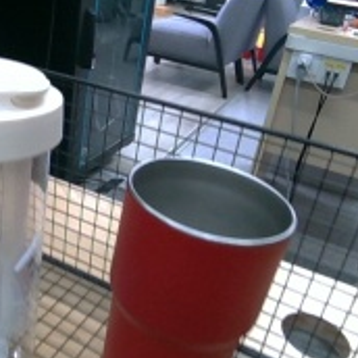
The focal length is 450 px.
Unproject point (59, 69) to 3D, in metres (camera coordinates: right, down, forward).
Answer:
(-0.371, -0.339, 1.353)

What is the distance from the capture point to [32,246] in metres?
0.224

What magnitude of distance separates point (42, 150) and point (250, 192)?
0.407 ft

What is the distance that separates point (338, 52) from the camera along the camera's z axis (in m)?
1.384

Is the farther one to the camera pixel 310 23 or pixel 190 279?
pixel 310 23

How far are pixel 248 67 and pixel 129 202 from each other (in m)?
3.716

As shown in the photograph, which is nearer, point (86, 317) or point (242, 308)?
point (242, 308)

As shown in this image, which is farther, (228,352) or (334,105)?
(334,105)

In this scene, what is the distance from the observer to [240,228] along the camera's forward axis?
269 millimetres

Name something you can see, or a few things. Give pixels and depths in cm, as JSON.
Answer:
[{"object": "red metal cup", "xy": [198, 276], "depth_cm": 20.6}, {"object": "small round disc", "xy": [315, 336], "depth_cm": 37.1}, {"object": "grey chair", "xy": [213, 30], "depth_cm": 322.3}]

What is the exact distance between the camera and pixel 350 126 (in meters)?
1.457

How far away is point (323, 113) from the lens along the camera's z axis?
1465 mm

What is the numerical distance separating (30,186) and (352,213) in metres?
1.784

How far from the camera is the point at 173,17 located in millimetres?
3412

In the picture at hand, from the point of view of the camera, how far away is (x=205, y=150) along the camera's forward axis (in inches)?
87.52

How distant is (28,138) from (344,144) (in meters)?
1.418

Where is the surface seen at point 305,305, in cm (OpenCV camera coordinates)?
(10.2, 10.4, 40.0)

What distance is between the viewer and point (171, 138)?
7.382ft
